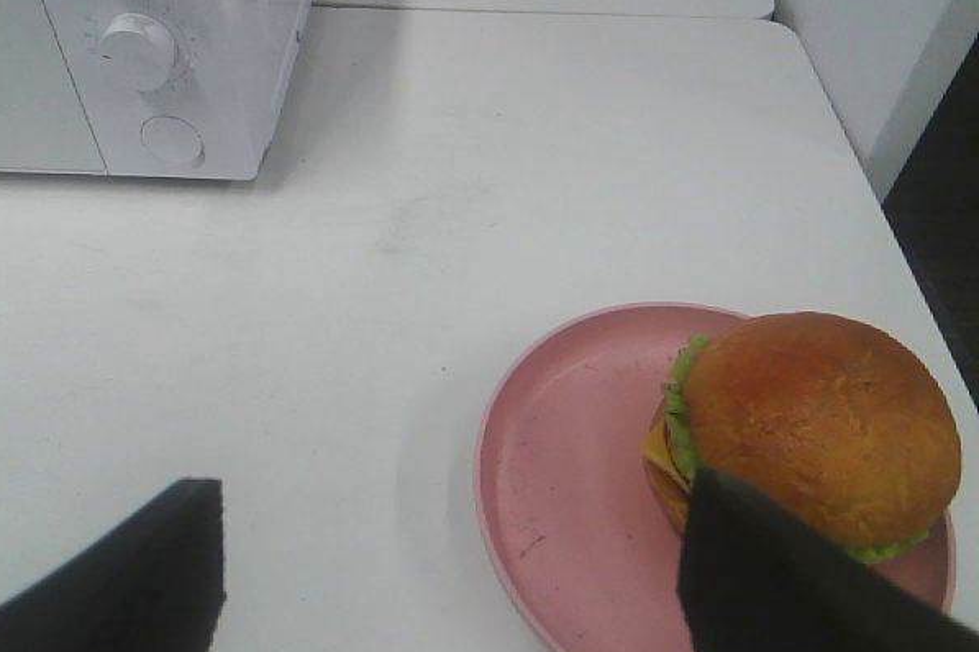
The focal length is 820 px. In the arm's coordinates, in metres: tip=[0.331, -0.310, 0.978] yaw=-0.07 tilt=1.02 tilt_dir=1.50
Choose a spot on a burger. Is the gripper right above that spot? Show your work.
Burger: pixel (815, 428)
Going straight down, the gripper lands: below the image
Gap right in the image ≈ 0.141 m
Gap up in the image ≈ 0.106 m
Image right, in the arm's axes = (cos(yaw), sin(yaw)) = (cos(-0.07), sin(-0.07)) = (0.998, -0.070)
Image up, in the arm's axes = (-sin(yaw), cos(yaw)) = (0.070, 0.998)
Move = gap right · image right + gap up · image up = 0.141 · (0.998, -0.070) + 0.106 · (0.070, 0.998) = (0.148, 0.096) m
Goal = tip + move = (0.331, -0.310) + (0.148, 0.096) = (0.479, -0.214) m
Distance to move = √(0.148² + 0.096²) = 0.176 m
Lined up (within 0.02 m)? 0.176 ≥ 0.02, so no
